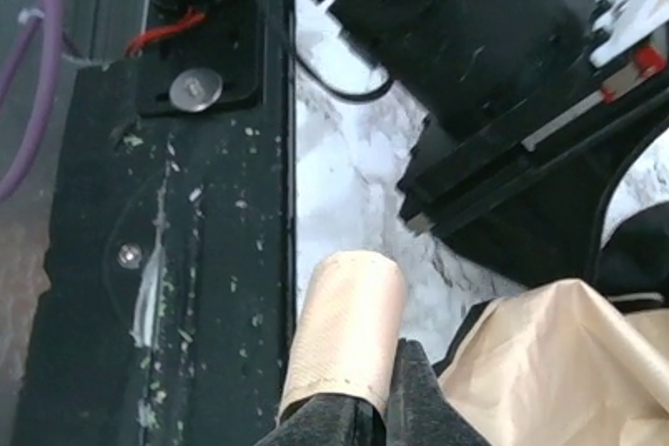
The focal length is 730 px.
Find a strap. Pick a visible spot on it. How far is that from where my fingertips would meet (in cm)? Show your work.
Where the fingertips would meet: at (393, 354), depth ~ 14.9 cm
Strap: at (343, 325), depth ~ 11.8 cm
Ahead = object depth - fingertip depth = 11.8 - 14.9 = -3.1 cm
Right of the fingertips ~ -0.7 cm
Down from the fingertips ~ -0.9 cm
Straight-line distance = sqrt(ahead**2 + right**2 + down**2) = sqrt((-3.1)**2 + (-0.7)**2 + (-0.9)**2) = 3.3 cm
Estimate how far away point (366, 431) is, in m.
0.095
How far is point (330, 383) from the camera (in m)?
0.111
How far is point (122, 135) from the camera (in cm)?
38.9
